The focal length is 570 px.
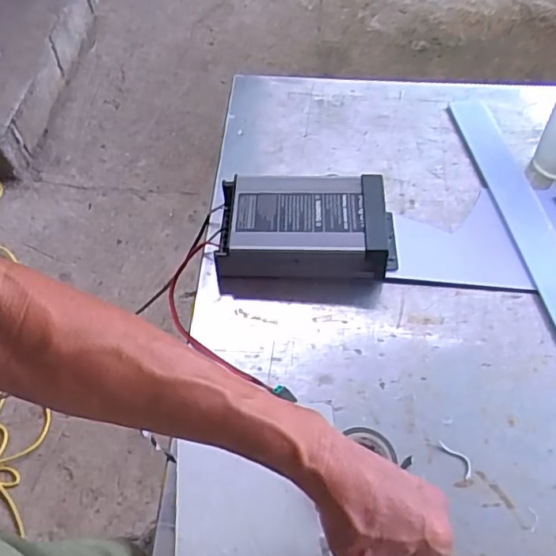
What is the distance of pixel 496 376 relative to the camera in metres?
0.535

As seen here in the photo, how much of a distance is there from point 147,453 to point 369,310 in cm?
84.3

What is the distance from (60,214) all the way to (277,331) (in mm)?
1279

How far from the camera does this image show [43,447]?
1246 millimetres

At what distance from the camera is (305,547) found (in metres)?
0.437

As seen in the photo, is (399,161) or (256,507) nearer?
(256,507)

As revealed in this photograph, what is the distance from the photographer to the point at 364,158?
2.356ft

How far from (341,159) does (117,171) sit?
3.976ft

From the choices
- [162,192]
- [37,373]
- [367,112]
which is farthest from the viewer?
[162,192]

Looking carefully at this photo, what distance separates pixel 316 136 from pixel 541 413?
16.70 inches

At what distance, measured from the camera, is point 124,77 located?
2100mm

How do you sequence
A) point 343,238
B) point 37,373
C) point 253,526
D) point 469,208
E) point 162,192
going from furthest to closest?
point 162,192 > point 469,208 > point 343,238 > point 253,526 > point 37,373

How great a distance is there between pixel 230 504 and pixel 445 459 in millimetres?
189

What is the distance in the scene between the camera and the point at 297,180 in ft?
2.018

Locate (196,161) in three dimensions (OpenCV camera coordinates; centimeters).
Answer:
(-26.3, -37.5, 181.6)

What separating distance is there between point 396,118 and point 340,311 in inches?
13.05

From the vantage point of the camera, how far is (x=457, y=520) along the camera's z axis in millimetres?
461

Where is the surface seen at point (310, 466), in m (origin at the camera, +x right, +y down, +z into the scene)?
(0.020, 0.114, 0.342)

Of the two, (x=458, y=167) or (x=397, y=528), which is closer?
(x=397, y=528)

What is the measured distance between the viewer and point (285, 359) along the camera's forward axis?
0.544 meters

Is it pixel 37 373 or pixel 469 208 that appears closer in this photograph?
pixel 37 373

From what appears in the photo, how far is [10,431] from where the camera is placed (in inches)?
49.72

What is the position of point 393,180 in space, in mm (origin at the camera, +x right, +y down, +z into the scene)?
(140, -118, 690)
